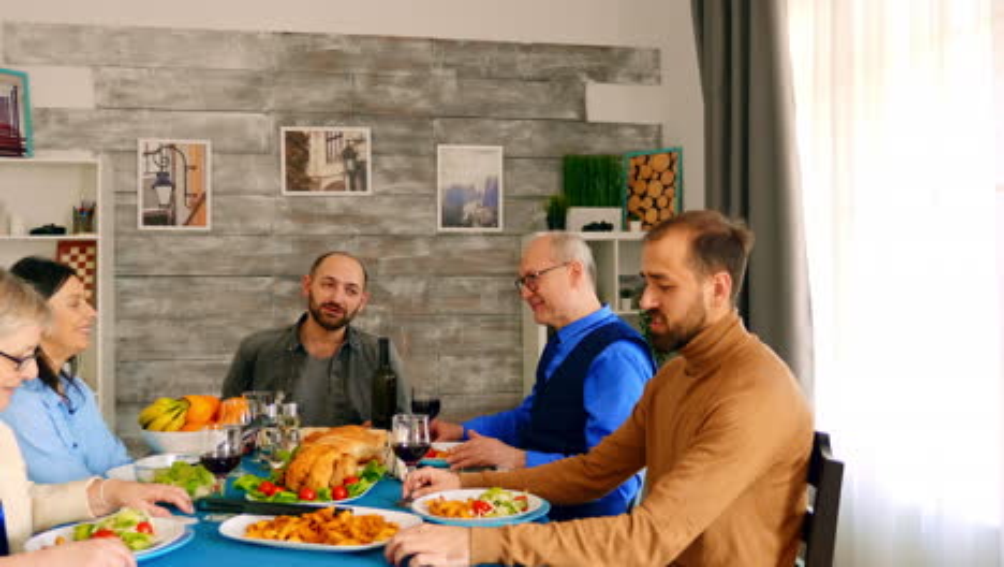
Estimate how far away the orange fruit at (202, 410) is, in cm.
279.1
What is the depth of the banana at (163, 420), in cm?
276.8
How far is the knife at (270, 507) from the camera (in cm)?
202.1
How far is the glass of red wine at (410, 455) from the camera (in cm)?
224.6
